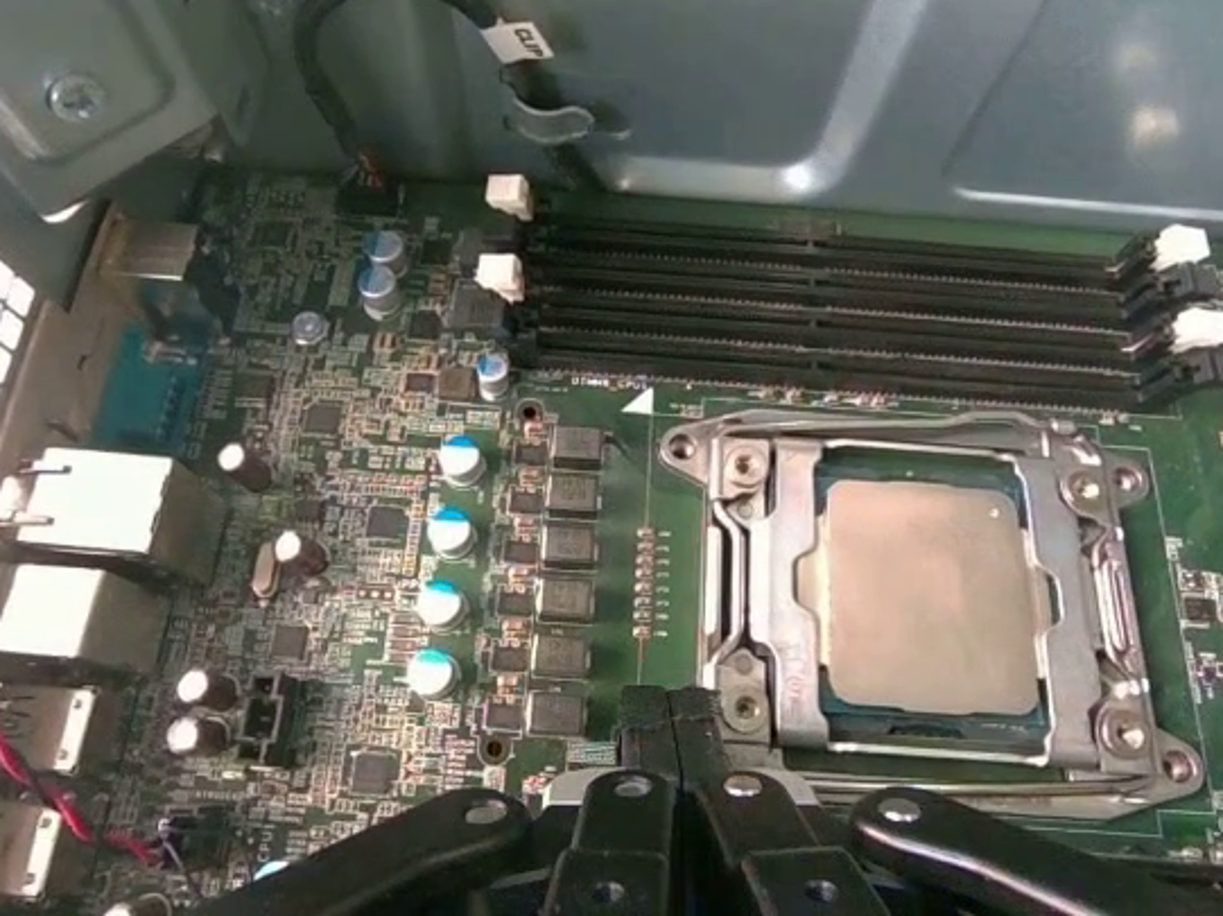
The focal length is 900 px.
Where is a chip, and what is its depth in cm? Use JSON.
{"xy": [552, 713], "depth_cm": 16.0}
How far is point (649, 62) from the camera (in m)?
0.18
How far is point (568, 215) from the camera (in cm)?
20.5
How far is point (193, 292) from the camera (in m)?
0.18
